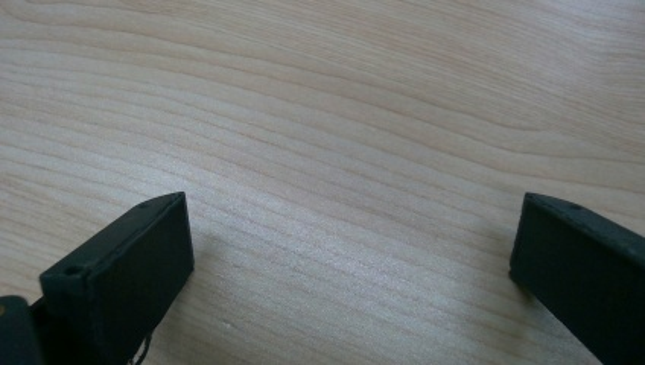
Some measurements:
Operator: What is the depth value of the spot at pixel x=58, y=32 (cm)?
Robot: 13.9 cm, roughly.
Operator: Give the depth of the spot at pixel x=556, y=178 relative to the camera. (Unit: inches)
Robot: Maybe 4.3 in.
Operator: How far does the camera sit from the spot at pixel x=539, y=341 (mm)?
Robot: That's 90 mm.
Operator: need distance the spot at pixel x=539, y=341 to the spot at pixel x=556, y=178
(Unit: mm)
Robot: Around 53 mm, point to point.
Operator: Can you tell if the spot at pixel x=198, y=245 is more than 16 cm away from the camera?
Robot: No
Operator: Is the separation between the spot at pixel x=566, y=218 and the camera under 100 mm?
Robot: Yes
